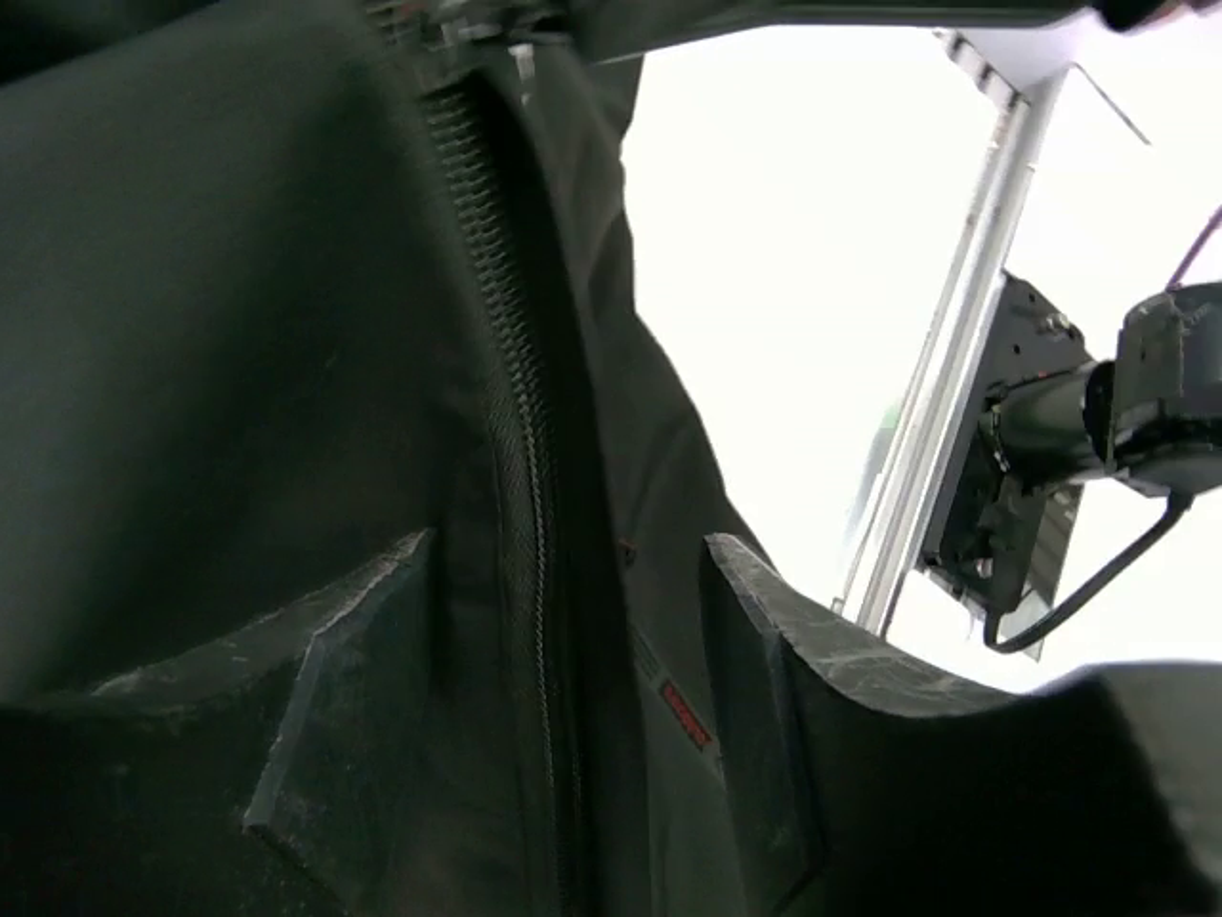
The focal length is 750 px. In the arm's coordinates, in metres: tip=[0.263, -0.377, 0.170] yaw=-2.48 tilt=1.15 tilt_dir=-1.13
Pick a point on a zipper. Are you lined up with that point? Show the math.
Zipper: pixel (516, 421)
Spot straight below the gripper: (569, 549)
Gap right in the image ≈ -0.017 m
Gap up in the image ≈ 0.021 m
Image right, in the arm's axes = (cos(yaw), sin(yaw)) = (cos(-2.48), sin(-2.48)) = (-0.789, -0.614)
Image up, in the arm's axes = (-sin(yaw), cos(yaw)) = (0.614, -0.789)
Move = gap right × image right + gap up × image up = -0.017 × (-0.789, -0.614) + 0.021 × (0.614, -0.789) = (0.026, -0.006) m
New position = tip + move = (0.263, -0.377) + (0.026, -0.006) = (0.289, -0.383) m
Length of the move = √(0.026² + (-0.006)²) = 0.027 m
Lined up (within 0.02 m)? 0.027 ≥ 0.02, so no
